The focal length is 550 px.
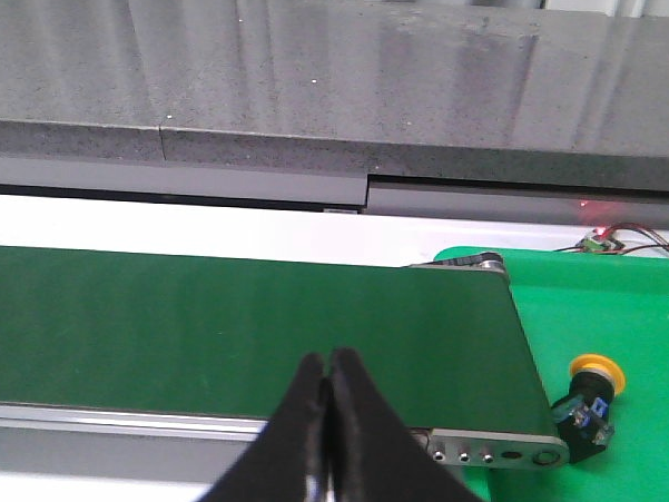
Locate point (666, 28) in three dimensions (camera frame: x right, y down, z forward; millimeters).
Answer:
(588, -395, 985)

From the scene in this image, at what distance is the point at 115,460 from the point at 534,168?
0.47m

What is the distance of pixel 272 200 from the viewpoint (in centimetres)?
62.6

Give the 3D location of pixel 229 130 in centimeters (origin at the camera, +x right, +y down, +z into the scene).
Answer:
(-10.8, -12.4, 56.5)

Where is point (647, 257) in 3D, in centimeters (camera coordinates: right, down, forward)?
(29.6, 0.6, 52.9)

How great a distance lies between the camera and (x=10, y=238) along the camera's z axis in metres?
0.56

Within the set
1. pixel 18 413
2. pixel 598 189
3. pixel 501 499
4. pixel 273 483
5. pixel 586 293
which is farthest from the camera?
pixel 598 189

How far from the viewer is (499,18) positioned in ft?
3.22

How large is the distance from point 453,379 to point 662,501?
161 mm

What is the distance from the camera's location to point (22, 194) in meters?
0.63

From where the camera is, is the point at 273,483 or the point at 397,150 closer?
the point at 273,483

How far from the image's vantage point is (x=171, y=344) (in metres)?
0.36

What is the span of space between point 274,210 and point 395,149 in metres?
0.15

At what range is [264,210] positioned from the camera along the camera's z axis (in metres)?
0.62

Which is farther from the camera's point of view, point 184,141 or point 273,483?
point 184,141

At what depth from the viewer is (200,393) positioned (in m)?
0.33

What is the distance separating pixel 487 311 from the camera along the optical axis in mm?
402

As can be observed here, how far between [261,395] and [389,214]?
34.3 cm

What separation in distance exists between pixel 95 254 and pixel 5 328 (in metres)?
0.09

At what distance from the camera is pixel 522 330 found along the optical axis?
15.40 inches

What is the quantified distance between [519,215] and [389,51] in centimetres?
32.9

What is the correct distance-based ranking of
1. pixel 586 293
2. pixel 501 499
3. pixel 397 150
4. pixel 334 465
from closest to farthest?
1. pixel 334 465
2. pixel 501 499
3. pixel 586 293
4. pixel 397 150

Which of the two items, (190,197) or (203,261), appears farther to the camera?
(190,197)
